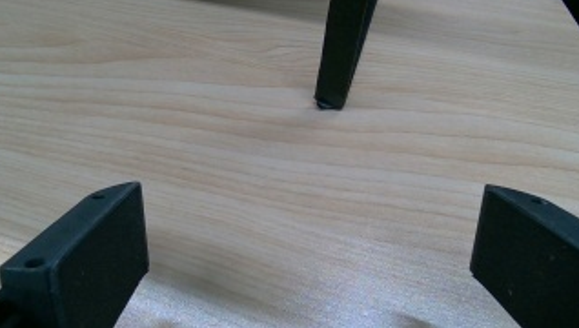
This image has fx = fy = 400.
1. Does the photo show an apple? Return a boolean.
false
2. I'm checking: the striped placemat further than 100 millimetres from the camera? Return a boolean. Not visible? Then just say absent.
absent
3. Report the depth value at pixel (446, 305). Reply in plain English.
Around 148 millimetres.
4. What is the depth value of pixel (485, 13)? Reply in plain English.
Approximately 329 millimetres.
